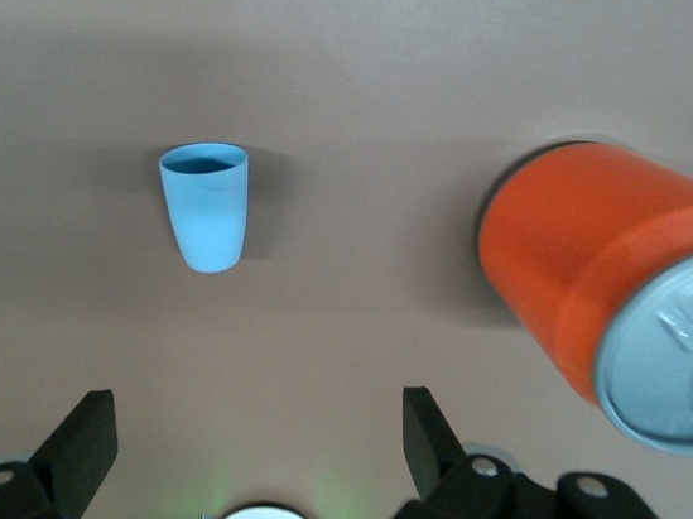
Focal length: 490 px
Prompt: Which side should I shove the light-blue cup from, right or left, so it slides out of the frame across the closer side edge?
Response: right

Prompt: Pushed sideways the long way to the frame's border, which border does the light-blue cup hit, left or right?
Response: right

